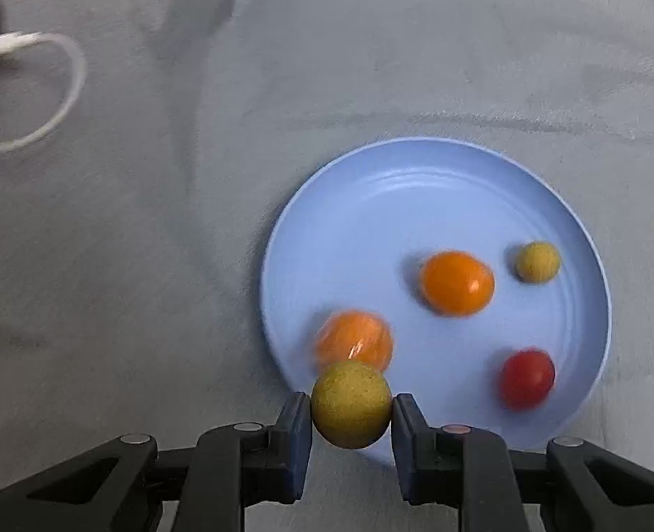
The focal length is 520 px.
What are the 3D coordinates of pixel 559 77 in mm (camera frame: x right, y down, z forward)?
(189, -157, 375)

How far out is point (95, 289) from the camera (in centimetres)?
20.8

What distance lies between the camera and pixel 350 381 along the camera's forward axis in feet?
0.430

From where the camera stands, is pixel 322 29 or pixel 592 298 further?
pixel 322 29

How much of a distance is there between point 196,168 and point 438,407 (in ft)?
0.654

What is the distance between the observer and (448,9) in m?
0.404

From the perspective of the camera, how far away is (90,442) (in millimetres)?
176

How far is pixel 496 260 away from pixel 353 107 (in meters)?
0.146

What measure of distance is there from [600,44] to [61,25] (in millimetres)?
429

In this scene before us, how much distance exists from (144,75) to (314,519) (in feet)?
0.826

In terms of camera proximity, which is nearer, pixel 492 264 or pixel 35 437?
pixel 35 437

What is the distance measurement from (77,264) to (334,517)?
0.170 metres

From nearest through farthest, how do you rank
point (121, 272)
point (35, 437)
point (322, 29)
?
point (35, 437)
point (121, 272)
point (322, 29)

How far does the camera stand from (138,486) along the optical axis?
0.261 feet

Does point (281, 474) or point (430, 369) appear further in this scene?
point (430, 369)

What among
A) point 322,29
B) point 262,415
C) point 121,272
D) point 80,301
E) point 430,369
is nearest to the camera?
point 80,301

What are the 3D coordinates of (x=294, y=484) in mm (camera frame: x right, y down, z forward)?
(-7, 43, 96)

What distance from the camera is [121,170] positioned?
0.238m

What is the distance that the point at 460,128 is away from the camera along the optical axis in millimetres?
349

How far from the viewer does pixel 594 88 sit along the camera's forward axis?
0.372 meters

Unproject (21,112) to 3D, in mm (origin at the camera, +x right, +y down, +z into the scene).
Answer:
(-129, -65, 184)

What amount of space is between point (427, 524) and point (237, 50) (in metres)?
0.349

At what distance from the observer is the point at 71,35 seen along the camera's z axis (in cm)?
21.7
